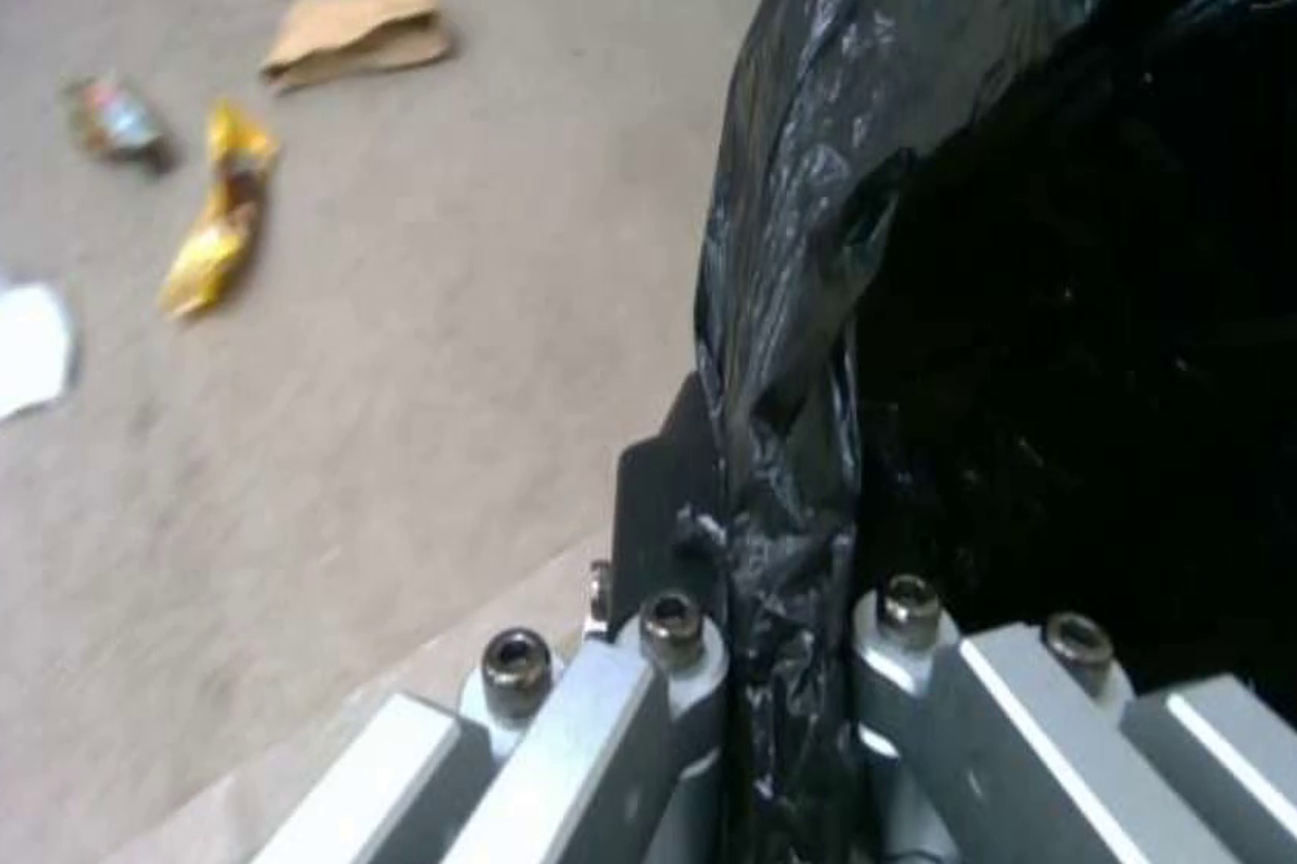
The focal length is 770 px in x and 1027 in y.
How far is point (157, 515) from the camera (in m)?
0.566
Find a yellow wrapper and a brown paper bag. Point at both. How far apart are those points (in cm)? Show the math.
Yellow wrapper: at (242, 148), depth ≈ 73.1 cm
Brown paper bag: at (382, 27), depth ≈ 77.8 cm
Offset across the image ≈ 16.0 cm
Depth offset = 77.8 − 73.1 = 4.7 cm
Distance = √(offset across the image² + depth offset²) = √(16.0² + 4.7²) = 16.7 cm
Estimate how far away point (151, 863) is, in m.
0.446
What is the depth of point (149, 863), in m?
0.446
